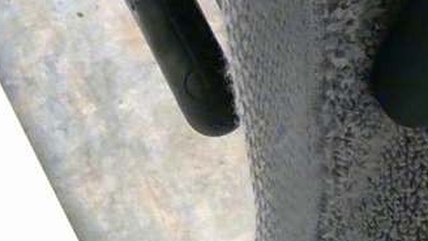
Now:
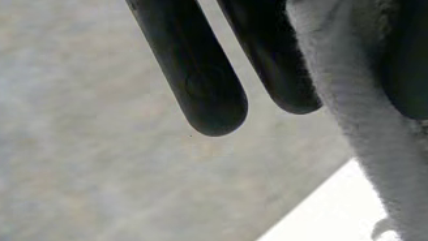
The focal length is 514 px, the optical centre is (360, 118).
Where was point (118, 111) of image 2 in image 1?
[226, 139]
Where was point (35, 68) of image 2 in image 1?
[165, 85]
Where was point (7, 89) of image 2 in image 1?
[137, 99]
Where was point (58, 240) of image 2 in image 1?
out of view
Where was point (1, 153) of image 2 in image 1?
[119, 155]
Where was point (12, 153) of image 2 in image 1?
[127, 157]
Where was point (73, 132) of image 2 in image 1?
[183, 150]
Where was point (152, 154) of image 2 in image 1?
[247, 187]
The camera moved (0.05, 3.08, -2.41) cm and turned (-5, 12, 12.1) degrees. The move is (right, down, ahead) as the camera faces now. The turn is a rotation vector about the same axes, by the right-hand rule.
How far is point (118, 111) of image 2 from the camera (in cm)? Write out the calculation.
Match in image 1: (226, 139)
Lens distortion: small
Corrected for the turn = (226, 139) rotated by (5, -12, -12.1) degrees = (107, 136)
Disparity in y = 136 - 111 = 25 px
Pixels from centre = 136 - 118 = 18 px
Depth = (focal length * move down - pixels from centre * move ahead) / disparity = (514 * 3.08 - 18 * (-2.41)) / 25 = (1583.12 - (-43.38)) / 25 = 1626.5 / 25 = 65.1 cm
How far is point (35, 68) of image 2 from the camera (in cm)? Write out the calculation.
Match in image 1: (165, 85)
Lens distortion: small
Corrected for the turn = (165, 85) rotated by (5, -12, -12.1) degrees = (20, 93)
Disparity in y = 93 - 68 = 25 px
Pixels from centre = 93 - 118 = -25 px
Depth = (focal length * move down - pixels from centre * move ahead) / disparity = (514 * 3.08 - (-25) * (-2.41)) / 25 = (1583.12 - 60.25) / 25 = 1522.87 / 25 = 60.9 cm
